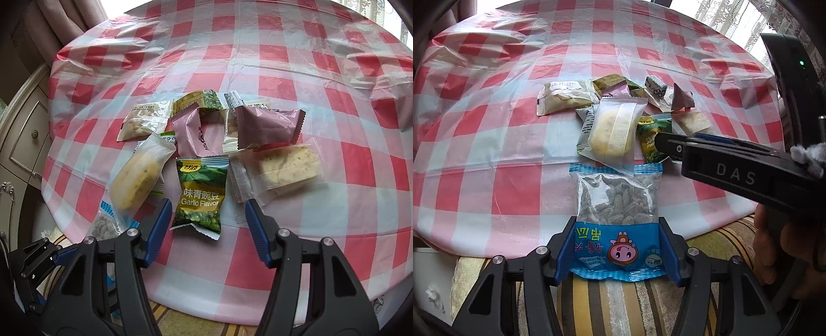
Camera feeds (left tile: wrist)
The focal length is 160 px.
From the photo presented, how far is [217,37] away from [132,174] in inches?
13.56

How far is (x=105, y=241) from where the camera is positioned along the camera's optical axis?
0.07 metres

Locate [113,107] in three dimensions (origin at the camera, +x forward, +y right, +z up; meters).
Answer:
(0.253, -0.183, 0.100)

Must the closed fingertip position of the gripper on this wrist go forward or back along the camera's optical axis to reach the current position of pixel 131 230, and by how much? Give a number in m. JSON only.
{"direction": "back", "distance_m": 0.056}

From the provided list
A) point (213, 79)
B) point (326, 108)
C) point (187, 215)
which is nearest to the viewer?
point (187, 215)

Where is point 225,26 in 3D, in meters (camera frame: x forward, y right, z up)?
(0.277, 0.038, 0.318)

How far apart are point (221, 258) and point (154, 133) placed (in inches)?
5.37

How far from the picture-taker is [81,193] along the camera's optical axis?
17.8cm

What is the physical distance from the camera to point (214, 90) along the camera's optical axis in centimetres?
21.5

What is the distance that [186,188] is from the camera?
0.13 meters

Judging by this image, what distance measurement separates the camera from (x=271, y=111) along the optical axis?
0.13 m

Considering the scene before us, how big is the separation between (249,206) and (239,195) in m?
0.03

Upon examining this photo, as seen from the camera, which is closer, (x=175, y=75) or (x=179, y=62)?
(x=175, y=75)

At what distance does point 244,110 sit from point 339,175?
0.415 ft

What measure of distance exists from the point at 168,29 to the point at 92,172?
0.40m

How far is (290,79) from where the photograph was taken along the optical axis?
0.21 m

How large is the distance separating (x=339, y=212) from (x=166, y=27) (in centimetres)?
53.9

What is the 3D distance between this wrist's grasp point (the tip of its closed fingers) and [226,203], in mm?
19

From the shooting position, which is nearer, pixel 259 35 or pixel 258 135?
pixel 258 135

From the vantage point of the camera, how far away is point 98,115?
10.03 inches

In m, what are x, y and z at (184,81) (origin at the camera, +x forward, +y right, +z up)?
(0.242, -0.042, 0.134)

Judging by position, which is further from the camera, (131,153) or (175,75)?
(175,75)

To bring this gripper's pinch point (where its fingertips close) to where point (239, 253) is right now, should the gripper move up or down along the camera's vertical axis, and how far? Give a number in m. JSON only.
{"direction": "down", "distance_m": 0.043}

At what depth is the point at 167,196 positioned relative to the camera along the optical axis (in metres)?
0.15

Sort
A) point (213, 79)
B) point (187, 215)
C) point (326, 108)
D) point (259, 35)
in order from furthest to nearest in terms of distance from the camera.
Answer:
point (259, 35) → point (213, 79) → point (326, 108) → point (187, 215)

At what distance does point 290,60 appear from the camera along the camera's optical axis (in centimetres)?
22.3

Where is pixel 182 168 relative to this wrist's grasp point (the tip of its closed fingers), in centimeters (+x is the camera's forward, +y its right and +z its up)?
(1.2, -2.5, 3.0)
